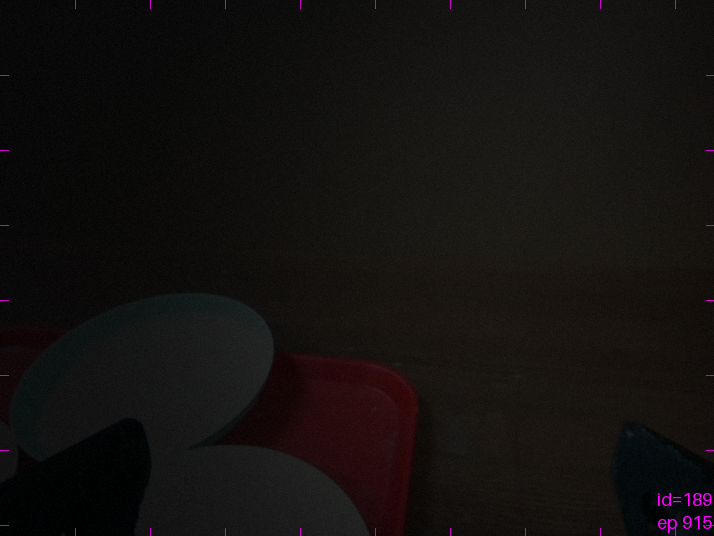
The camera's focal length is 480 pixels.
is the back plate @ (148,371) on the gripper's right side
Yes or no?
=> no
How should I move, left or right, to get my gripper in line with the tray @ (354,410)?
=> left
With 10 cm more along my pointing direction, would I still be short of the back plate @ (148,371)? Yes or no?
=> yes
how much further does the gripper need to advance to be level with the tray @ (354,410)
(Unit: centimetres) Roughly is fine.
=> 22 cm
